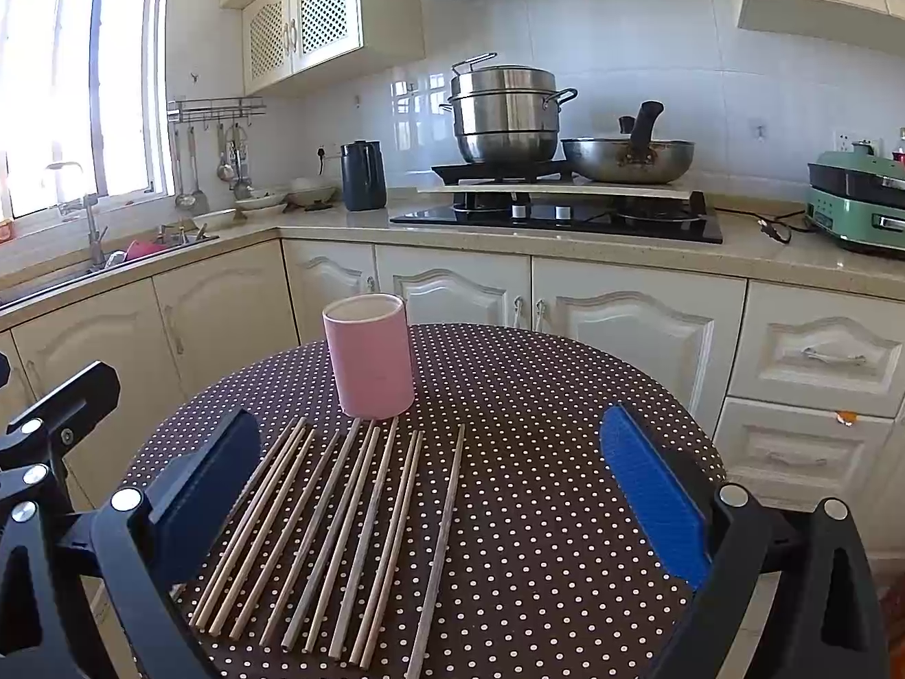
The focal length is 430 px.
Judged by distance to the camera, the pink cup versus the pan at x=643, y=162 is closer.
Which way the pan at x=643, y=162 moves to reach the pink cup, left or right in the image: left.
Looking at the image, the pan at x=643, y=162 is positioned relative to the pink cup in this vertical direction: up.
